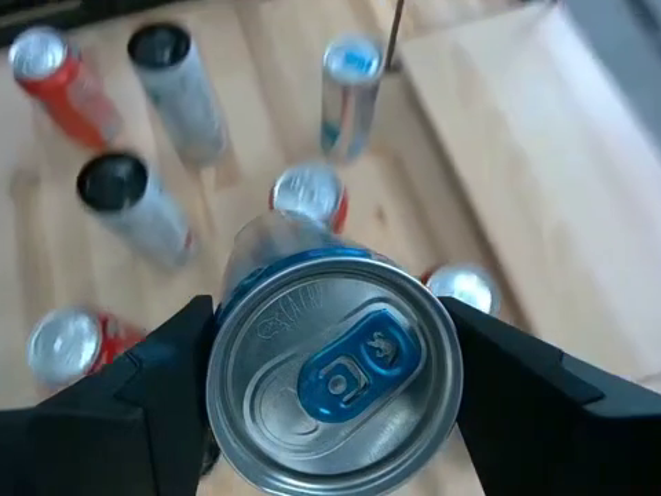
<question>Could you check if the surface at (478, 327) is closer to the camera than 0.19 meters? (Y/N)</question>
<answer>Y</answer>
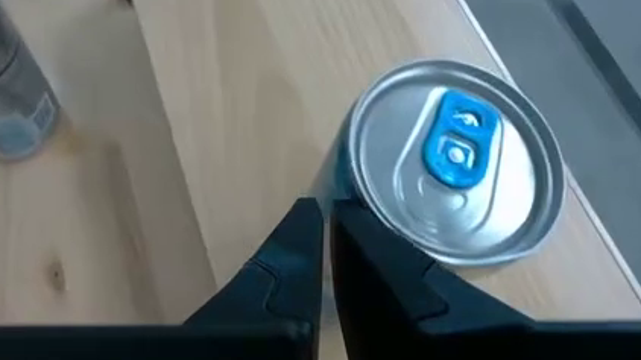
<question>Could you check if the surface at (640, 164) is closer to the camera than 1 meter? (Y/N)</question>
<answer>N</answer>
